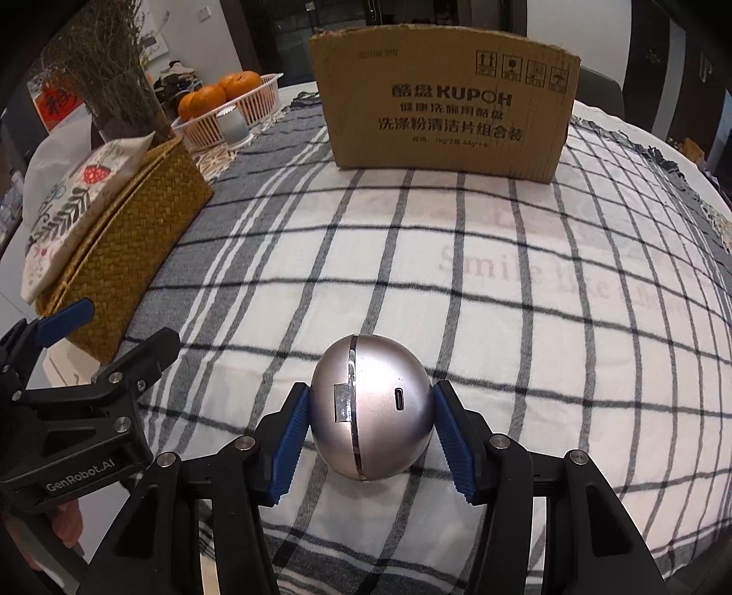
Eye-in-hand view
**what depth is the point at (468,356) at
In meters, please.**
0.16 m

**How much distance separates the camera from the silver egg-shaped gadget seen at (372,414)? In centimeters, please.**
10 cm

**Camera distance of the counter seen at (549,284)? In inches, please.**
7 in

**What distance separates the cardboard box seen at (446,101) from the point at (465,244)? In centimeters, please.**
13 cm

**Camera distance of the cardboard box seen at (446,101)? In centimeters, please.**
18 cm

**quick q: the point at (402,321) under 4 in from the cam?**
no

